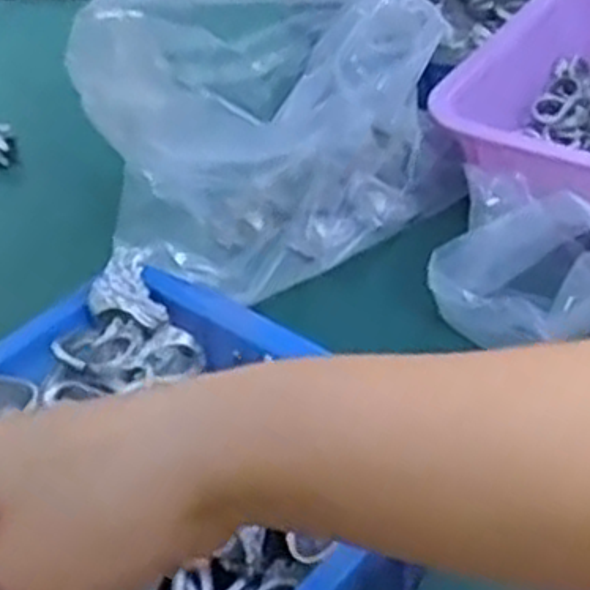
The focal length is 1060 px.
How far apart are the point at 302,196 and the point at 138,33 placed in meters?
0.148

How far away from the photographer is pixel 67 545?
288 mm

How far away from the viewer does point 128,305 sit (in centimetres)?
51.2

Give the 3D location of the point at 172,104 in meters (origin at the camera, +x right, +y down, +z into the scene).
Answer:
(-0.069, -0.108, 0.612)

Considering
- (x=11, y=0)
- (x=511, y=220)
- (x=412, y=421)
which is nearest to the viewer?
(x=412, y=421)

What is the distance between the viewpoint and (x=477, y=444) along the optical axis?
28.4 centimetres

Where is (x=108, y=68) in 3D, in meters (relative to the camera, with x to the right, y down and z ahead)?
(-0.107, -0.131, 0.625)

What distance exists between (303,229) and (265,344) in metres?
0.180

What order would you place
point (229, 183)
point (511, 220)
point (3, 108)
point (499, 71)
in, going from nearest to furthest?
point (511, 220) < point (229, 183) < point (499, 71) < point (3, 108)

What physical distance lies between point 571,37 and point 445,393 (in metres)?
0.505

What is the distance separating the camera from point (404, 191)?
69.2 cm

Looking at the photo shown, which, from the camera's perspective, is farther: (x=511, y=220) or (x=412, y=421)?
(x=511, y=220)

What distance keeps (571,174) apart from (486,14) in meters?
0.312

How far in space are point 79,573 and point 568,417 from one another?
0.450ft

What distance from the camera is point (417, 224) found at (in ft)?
2.237

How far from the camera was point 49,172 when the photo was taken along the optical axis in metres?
0.743

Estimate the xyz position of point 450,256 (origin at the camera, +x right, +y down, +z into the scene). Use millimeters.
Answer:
(88, -22, 595)

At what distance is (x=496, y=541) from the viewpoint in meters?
0.292

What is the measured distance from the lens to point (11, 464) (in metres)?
0.297

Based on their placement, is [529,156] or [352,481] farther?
[529,156]

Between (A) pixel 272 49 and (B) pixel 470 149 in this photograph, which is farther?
(A) pixel 272 49

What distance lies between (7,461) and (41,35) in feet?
2.319

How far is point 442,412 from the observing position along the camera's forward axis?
287 mm
